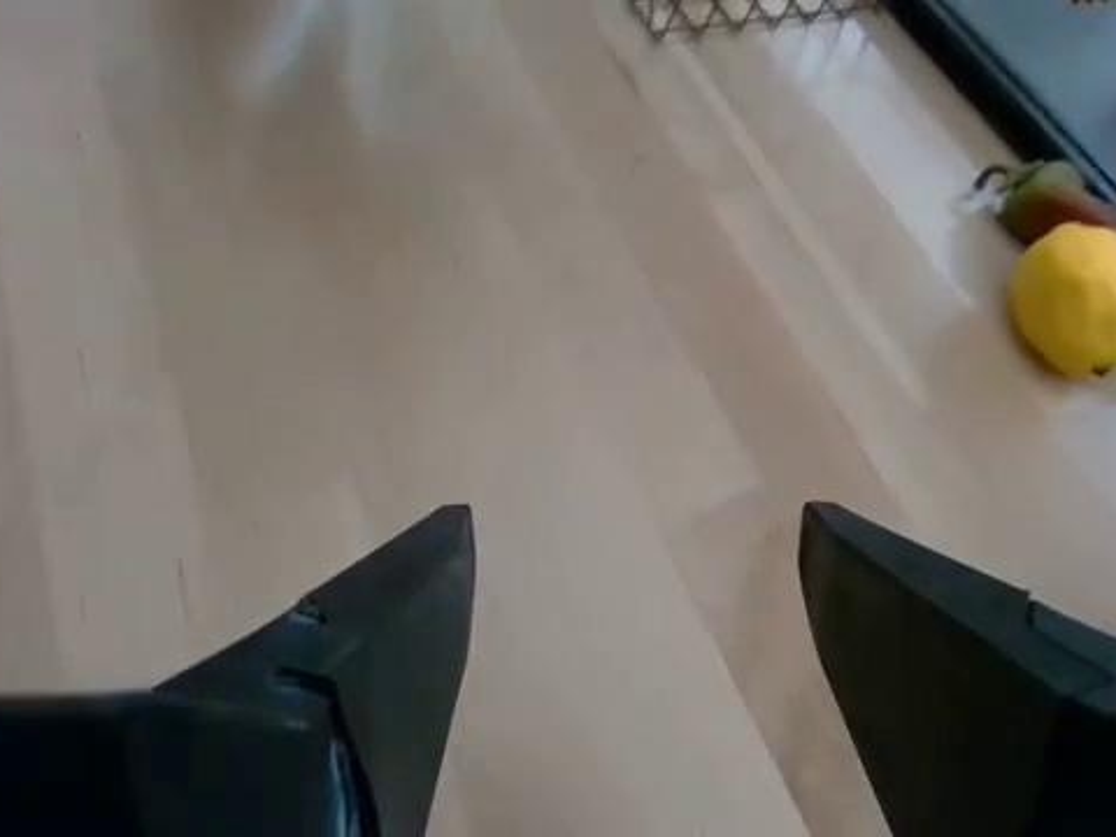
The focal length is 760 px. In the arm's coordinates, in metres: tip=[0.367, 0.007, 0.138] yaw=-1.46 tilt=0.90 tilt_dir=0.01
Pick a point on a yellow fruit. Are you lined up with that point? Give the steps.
Yellow fruit: at (1084, 287)
Where the gripper would land, going straight down: (534, 711)
Error right in the image: about 0.218 m
Error up in the image: about 0.162 m
Image right, in the arm's axes = (cos(yaw), sin(yaw)) = (cos(-1.46), sin(-1.46)) = (0.111, -0.994)
Image up, in the arm's axes = (-sin(yaw), cos(yaw)) = (0.994, 0.111)
Move = error right * image right + error up * image up = 0.218 * (0.111, -0.994) + 0.162 * (0.994, 0.111) = (0.185, -0.199) m
New position = tip + move = (0.367, 0.007) + (0.185, -0.199) = (0.552, -0.192) m
Distance to move = sqrt(0.185^2 + (-0.199)^2) = 0.272 m
Lined up (within 0.02 m)? 0.272 >= 0.02, so no
